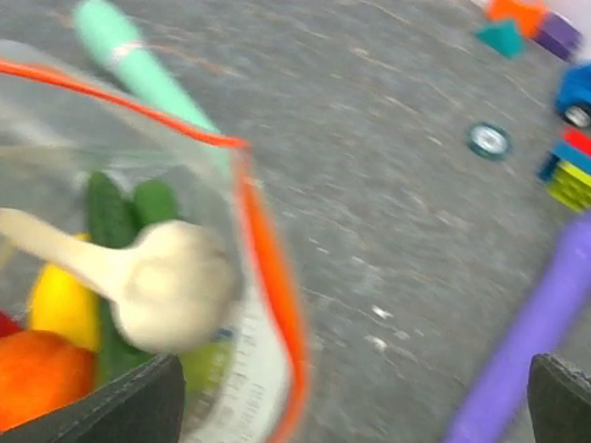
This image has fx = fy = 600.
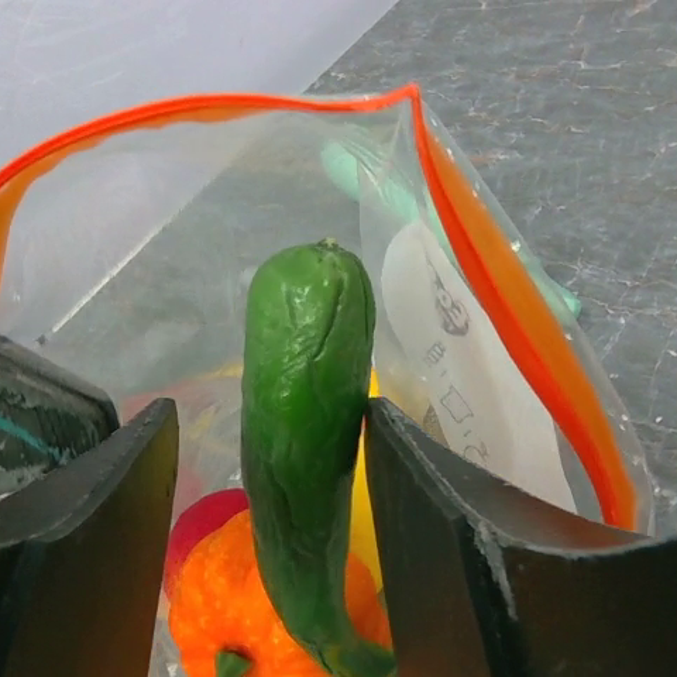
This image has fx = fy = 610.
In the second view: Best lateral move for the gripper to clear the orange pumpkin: right.
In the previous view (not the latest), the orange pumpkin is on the left.
